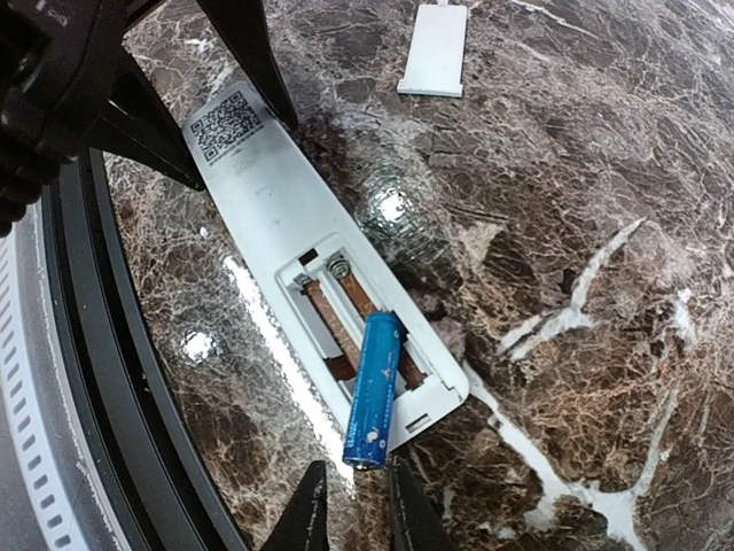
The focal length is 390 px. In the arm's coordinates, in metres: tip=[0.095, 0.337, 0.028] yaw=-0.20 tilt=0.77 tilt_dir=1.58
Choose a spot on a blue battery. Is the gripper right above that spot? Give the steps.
Blue battery: at (368, 431)
Going straight down, the gripper lands at: (371, 463)
Gap right in the image ≈ 0.004 m
Gap up in the image ≈ 0.012 m
Image right, in the arm's axes = (cos(yaw), sin(yaw)) = (cos(-0.20), sin(-0.20)) = (0.980, -0.199)
Image up, in the arm's axes = (-sin(yaw), cos(yaw)) = (0.199, 0.980)
Move = gap right × image right + gap up × image up = 0.004 × (0.980, -0.199) + 0.012 × (0.199, 0.980) = (0.006, 0.011) m
Goal = tip + move = (0.095, 0.337) + (0.006, 0.011) = (0.101, 0.348) m
Length of the move = √(0.006² + 0.011²) = 0.013 m
Lined up (within 0.02 m)? 0.013 < 0.02, so yes
